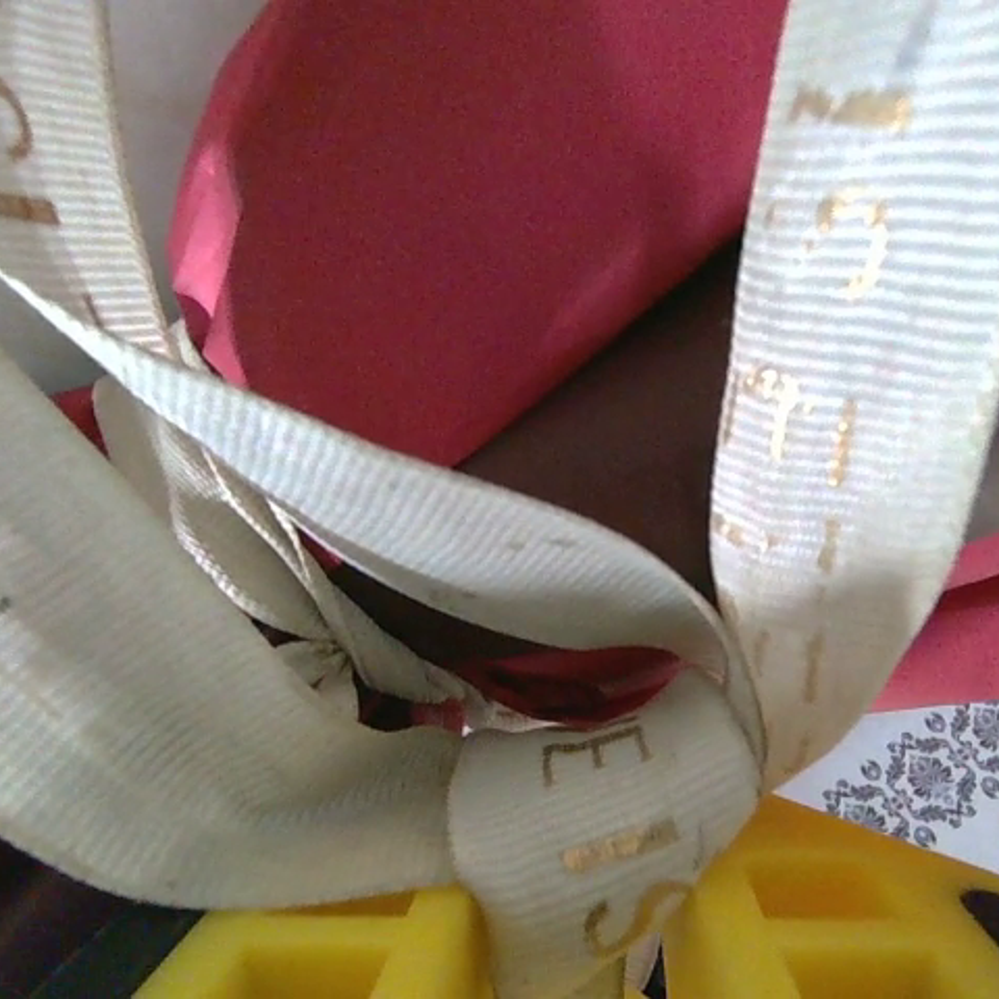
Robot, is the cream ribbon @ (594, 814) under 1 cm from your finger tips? nope
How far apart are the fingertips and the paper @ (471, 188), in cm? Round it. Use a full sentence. The Euclidean distance from the gripper fingertips to the paper @ (471, 188) is 7 cm.
